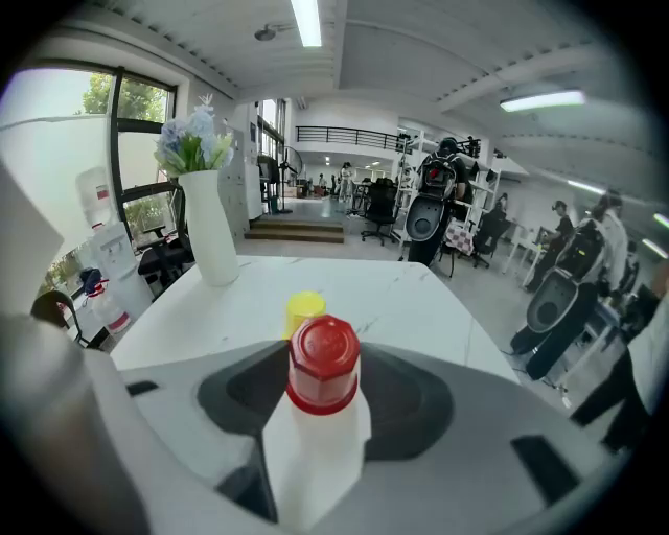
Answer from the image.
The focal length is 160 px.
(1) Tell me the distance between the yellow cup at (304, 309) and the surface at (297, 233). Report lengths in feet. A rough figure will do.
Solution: About 9 feet
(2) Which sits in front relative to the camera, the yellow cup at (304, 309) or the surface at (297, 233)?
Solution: The yellow cup at (304, 309)
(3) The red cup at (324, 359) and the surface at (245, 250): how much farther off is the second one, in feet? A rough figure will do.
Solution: About 7 feet
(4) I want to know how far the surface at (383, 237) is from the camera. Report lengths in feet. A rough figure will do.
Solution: About 9 feet
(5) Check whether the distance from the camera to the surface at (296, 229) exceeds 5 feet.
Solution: Yes
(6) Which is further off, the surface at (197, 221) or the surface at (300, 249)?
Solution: The surface at (300, 249)
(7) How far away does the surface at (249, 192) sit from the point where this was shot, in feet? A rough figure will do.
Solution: About 9 feet
